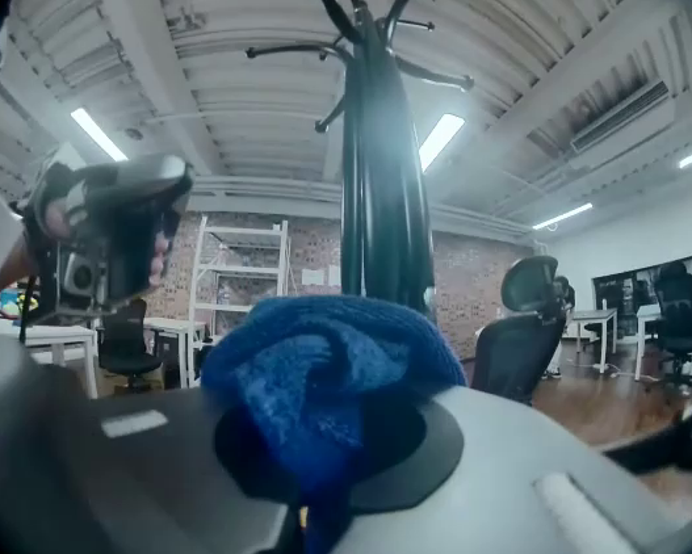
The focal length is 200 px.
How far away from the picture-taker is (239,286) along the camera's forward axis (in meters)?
2.549

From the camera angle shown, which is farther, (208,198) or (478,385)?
(208,198)

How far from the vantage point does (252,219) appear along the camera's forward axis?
2.710m

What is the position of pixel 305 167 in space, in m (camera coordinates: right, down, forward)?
(-0.589, -1.570, 2.575)

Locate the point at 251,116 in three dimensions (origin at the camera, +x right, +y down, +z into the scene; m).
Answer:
(-1.037, -1.732, 1.647)

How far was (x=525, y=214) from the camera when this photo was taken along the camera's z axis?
319.2cm

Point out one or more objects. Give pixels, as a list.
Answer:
- cloth (330, 372)
- pole (384, 168)

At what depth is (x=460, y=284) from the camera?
3.333m

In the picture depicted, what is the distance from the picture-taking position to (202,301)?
2.339m

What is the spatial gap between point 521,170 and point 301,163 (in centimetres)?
330.8

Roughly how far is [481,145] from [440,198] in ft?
3.599

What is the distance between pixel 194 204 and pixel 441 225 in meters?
4.124

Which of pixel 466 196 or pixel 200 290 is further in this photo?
pixel 466 196

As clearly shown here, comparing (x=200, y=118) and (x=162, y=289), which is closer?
(x=200, y=118)

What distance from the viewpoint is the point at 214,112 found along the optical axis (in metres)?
1.220

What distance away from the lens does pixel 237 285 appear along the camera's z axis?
8.338ft

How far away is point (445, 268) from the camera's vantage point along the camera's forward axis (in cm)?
329.6

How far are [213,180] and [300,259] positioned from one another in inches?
63.34
